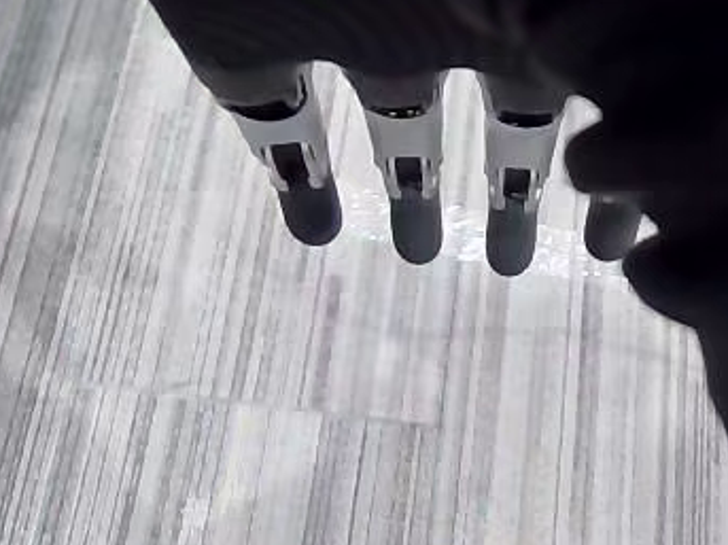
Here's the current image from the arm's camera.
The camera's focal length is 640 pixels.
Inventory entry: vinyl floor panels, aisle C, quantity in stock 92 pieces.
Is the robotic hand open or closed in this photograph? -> Open, with fingers extended
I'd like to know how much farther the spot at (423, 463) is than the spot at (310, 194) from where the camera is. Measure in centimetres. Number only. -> 43.0
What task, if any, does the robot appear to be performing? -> Unclear; no definite task is visible
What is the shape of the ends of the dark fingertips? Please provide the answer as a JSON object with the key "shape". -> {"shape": "rounded"}
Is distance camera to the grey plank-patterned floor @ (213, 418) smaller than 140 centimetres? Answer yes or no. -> Yes.
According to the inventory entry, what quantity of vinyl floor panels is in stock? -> 92 pieces
